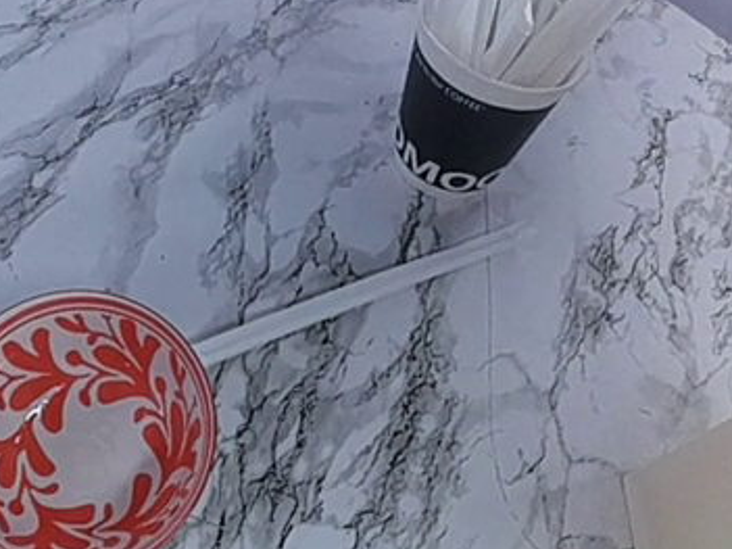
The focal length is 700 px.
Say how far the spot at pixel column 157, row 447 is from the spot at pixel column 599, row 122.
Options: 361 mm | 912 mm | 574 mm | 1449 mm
361 mm
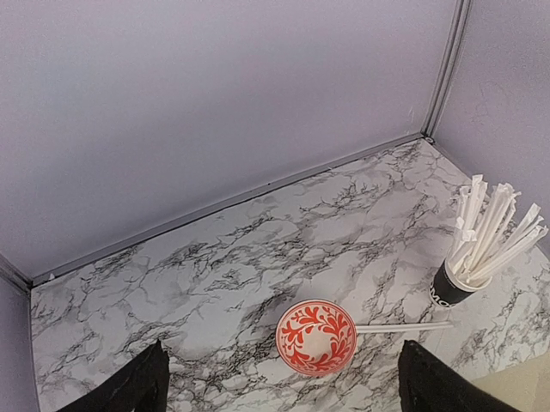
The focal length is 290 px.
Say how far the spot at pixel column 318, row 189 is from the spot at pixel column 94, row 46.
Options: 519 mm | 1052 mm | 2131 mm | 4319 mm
519 mm
